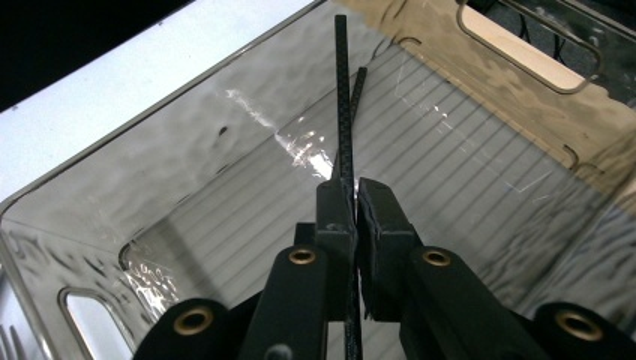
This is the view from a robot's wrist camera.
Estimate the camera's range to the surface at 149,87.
9.8 inches
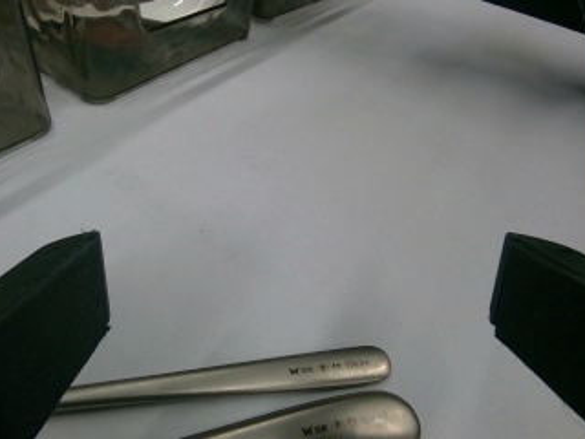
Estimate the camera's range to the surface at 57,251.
2.9 inches
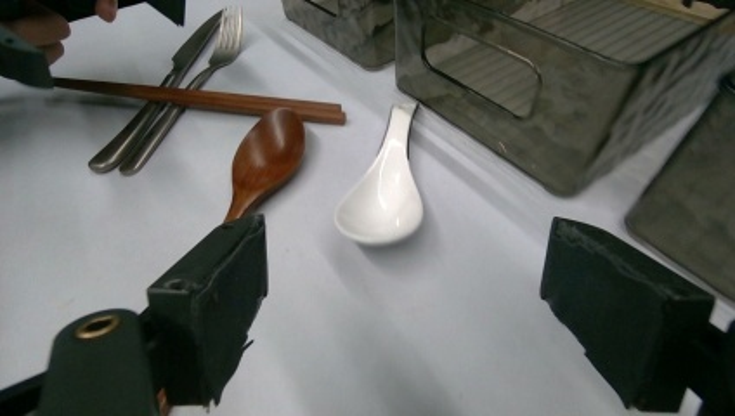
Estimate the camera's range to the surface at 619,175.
8.0 inches
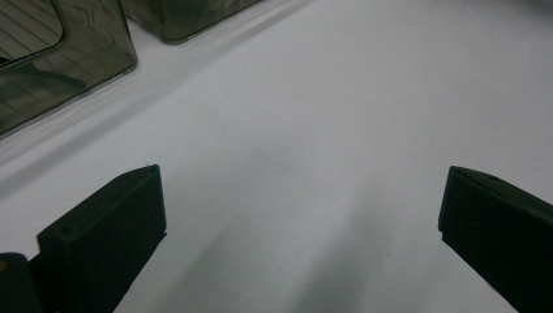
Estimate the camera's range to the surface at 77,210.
2.4 inches
